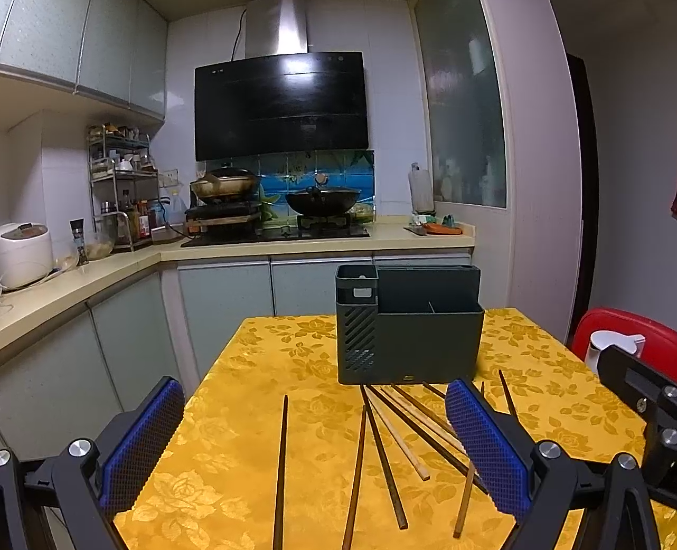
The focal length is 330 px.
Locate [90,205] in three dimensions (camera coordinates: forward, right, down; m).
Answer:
(1.104, -1.077, -0.324)

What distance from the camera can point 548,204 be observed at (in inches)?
33.68

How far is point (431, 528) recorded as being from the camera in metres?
0.215

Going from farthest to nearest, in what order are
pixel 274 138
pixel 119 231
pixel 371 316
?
pixel 274 138 → pixel 119 231 → pixel 371 316

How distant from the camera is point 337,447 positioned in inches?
13.07

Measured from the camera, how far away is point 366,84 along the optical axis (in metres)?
1.502

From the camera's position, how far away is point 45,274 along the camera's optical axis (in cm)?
76.2

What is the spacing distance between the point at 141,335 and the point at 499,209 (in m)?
1.261

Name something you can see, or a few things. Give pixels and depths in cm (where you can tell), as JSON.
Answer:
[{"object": "rice cooker", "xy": [17, 252]}, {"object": "chopsticks", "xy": [355, 484], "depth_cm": 27.6}]

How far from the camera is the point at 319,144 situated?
1.452 meters

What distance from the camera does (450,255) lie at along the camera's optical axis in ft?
3.817

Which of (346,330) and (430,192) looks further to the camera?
(430,192)

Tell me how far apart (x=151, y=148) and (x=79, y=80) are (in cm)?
76.9

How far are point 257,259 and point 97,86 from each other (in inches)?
38.95

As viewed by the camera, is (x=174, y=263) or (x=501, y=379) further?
(x=174, y=263)

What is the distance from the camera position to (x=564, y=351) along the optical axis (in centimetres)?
50.0

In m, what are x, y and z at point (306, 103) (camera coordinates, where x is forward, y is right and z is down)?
(1.393, -0.140, -0.819)

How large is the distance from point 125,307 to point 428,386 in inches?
35.97
